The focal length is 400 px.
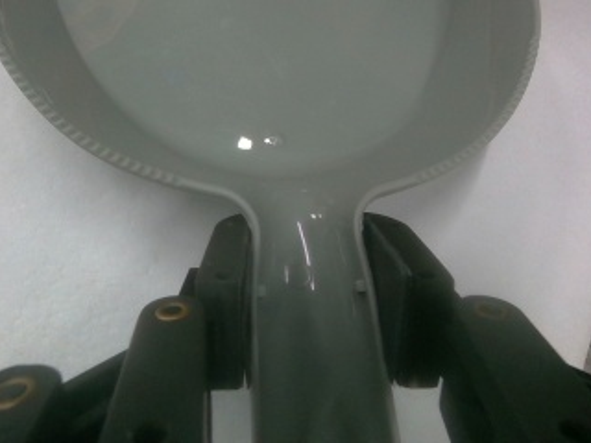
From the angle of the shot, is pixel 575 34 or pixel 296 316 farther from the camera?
pixel 575 34

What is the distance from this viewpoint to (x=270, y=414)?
2.98 inches

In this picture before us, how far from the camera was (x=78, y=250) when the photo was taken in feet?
0.392

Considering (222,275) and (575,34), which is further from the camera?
(575,34)

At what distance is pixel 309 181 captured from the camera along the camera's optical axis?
12.0 centimetres

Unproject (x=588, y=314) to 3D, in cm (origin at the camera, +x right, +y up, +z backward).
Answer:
(10.1, -3.2, -14.5)

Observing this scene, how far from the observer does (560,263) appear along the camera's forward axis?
0.490 ft

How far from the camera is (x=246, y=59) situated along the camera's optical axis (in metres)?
0.142

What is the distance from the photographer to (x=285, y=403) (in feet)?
0.251

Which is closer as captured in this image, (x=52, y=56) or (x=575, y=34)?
(x=52, y=56)

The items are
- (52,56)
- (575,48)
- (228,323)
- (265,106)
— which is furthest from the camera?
(575,48)

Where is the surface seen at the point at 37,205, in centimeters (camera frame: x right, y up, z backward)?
(-8.1, 0.5, -12.1)

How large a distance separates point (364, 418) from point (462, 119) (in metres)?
0.097

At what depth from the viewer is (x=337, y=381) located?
78 mm

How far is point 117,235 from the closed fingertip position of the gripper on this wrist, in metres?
0.059

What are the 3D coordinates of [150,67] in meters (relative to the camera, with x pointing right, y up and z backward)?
(-0.049, 0.052, -0.131)

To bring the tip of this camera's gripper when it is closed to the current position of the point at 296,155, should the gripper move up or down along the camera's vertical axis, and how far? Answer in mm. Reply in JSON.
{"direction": "up", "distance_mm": 29}

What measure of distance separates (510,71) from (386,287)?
0.092 metres

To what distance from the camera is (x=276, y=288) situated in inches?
3.47

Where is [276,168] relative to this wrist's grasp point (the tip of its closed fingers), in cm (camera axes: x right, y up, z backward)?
(-0.8, 2.4, -1.1)

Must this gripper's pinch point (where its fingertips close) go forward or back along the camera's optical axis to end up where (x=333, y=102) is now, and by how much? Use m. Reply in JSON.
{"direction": "forward", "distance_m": 0.029}

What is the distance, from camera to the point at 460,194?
0.150 metres

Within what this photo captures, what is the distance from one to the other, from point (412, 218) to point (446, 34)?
0.266ft

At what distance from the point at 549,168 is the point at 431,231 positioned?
0.059 metres

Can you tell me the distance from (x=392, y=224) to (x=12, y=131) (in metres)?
0.124

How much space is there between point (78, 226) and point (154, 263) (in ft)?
0.088

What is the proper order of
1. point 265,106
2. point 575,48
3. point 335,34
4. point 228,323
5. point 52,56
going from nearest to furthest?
point 228,323, point 52,56, point 265,106, point 335,34, point 575,48
